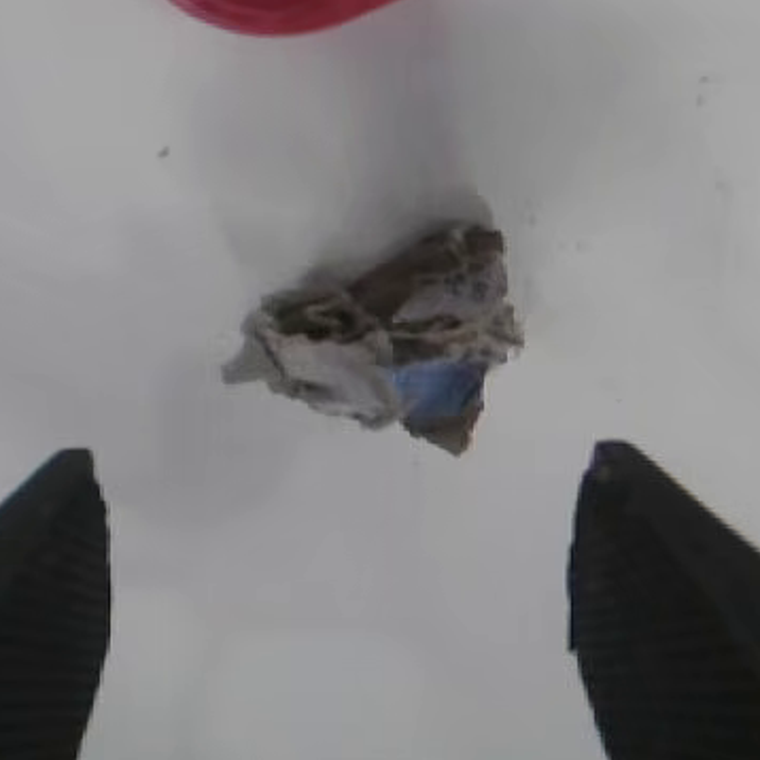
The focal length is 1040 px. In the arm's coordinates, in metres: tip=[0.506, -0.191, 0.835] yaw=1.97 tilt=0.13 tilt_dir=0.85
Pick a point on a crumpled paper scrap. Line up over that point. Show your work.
Crumpled paper scrap: pixel (381, 344)
Going straight down, the gripper lands at: (321, 337)
Error right in the picture ≈ 0.007 m
Error up in the picture ≈ 0.005 m
Picture right, in the arm's axes = (cos(yaw), sin(yaw)) = (cos(1.97), sin(1.97)) = (-0.389, 0.921)
Picture up, in the arm's axes = (-sin(yaw), cos(yaw)) = (-0.921, -0.389)
Move = error right × picture right + error up × picture up = 0.007 × (-0.389, 0.921) + 0.005 × (-0.921, -0.389) = (-0.007, 0.005) m
Goal = tip + move = (0.506, -0.191) + (-0.007, 0.005) = (0.499, -0.186) m
Length of the move = √((-0.007)² + 0.005²) = 0.009 m
Lined up to begin with (within 0.02 m)? 0.009 < 0.02, so yes
